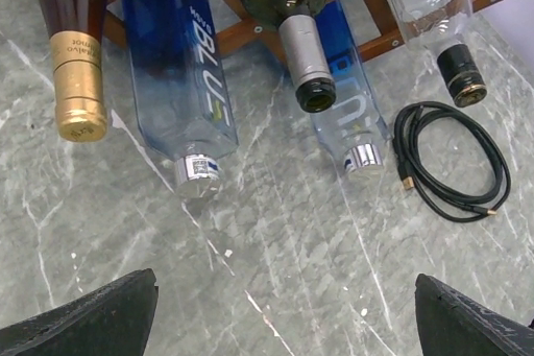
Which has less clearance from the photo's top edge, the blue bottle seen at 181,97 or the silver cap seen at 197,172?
The blue bottle

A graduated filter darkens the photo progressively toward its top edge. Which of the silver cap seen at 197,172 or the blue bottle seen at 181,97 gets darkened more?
The blue bottle

